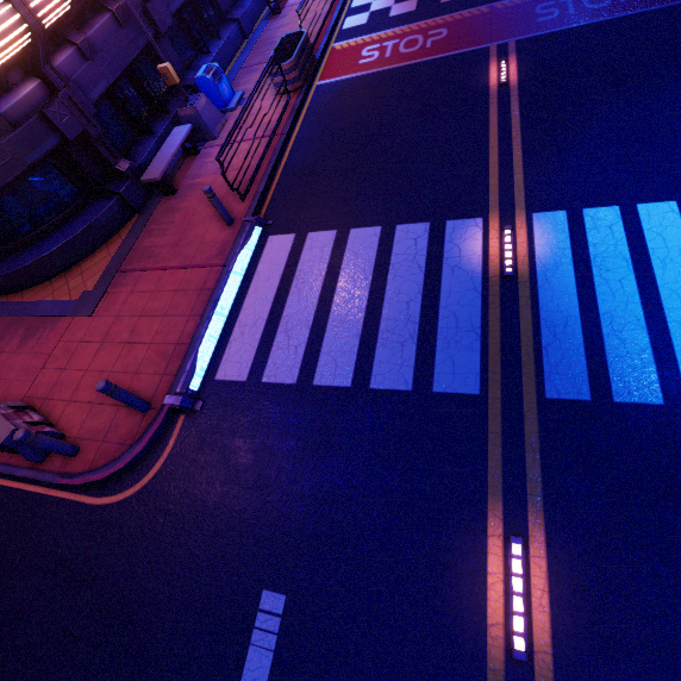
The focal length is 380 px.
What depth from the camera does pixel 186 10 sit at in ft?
43.7

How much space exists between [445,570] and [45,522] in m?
6.91

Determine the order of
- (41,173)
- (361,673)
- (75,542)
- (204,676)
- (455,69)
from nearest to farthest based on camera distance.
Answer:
(361,673), (204,676), (75,542), (41,173), (455,69)

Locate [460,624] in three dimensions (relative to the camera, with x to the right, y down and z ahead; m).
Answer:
(1.41, 3.32, 4.44)

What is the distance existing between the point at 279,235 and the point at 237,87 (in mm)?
8458

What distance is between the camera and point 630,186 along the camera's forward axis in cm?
681

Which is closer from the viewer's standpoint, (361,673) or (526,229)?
(361,673)

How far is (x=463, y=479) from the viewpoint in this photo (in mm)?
5206

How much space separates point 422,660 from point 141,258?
33.1 ft

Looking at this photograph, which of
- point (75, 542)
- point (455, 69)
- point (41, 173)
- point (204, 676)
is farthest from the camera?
point (455, 69)

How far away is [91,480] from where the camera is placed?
6.88m

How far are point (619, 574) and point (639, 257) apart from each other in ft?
15.5

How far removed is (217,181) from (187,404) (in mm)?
6796

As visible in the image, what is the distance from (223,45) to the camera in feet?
48.7

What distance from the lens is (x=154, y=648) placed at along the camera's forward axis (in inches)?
210

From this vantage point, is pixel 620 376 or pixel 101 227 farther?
pixel 101 227

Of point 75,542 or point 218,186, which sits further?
point 218,186

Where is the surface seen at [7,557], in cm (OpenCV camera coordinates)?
(-575, 376, 682)

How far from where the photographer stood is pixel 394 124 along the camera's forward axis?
396 inches

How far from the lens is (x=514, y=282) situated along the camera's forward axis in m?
6.52

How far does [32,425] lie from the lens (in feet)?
24.6

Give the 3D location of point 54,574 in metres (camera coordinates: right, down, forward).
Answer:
(-4.65, 3.80, 6.38)

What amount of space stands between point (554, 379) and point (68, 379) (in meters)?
9.48
